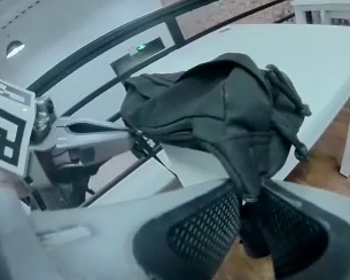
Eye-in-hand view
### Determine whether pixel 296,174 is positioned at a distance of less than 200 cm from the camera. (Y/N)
Y

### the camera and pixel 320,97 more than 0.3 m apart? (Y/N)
N

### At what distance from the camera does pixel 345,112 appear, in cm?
roughly 78.4 cm

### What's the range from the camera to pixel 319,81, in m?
roughly 0.216 m

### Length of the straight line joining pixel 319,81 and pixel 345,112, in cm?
roughly 103.9 cm

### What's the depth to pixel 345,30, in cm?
roughly 25.6 cm

